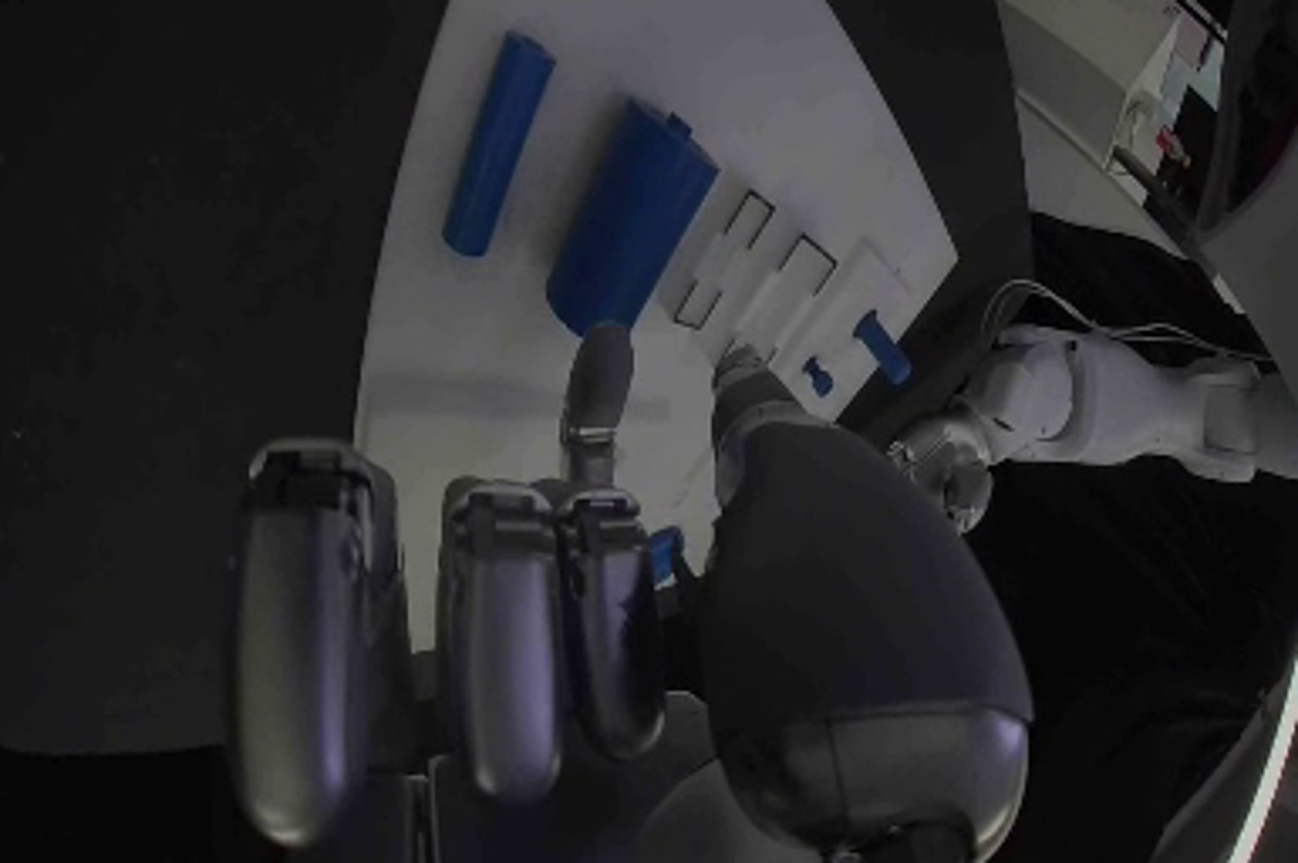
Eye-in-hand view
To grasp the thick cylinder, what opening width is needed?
Around 3.1 centimeters across.
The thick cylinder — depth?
Its depth is about 12.5 centimeters.
